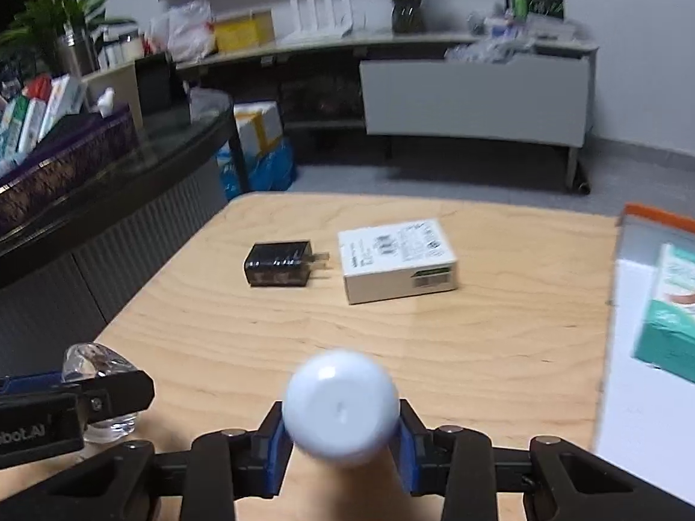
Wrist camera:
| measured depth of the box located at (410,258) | 29.7 cm |
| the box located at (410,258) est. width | 7.6 cm |
